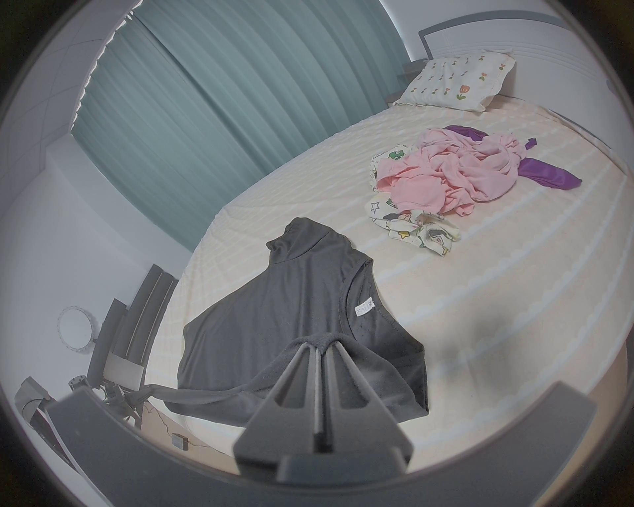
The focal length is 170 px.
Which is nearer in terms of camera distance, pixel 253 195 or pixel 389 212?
pixel 389 212

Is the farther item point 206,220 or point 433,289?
point 206,220

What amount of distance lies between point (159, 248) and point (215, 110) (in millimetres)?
1833

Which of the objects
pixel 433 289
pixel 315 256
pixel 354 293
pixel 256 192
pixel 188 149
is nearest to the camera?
pixel 433 289

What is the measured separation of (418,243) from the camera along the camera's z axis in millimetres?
266

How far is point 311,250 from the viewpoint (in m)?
0.39

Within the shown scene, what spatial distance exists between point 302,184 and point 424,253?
57.4 cm

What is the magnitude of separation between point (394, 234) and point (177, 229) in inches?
102.49

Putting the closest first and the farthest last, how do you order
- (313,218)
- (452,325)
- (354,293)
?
(452,325)
(354,293)
(313,218)

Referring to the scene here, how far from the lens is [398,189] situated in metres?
0.30

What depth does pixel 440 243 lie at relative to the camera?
21.8 centimetres

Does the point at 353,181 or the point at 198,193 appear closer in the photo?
the point at 353,181

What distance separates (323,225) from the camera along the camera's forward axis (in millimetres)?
418

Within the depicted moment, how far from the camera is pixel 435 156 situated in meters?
0.28

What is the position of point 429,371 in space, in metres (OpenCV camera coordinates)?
(0.135, 0.141, 0.156)

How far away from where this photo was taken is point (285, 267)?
0.40 m

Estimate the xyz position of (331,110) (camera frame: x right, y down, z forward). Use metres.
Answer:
(0.120, -1.175, 1.147)

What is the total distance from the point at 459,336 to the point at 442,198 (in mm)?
215

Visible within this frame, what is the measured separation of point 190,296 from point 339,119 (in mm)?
1611

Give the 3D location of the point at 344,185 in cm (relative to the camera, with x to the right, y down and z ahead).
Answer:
(8.7, -20.8, 50.3)

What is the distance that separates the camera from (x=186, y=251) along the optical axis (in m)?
2.14

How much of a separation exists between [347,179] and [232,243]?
1.739 feet

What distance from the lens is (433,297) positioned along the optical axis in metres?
0.21
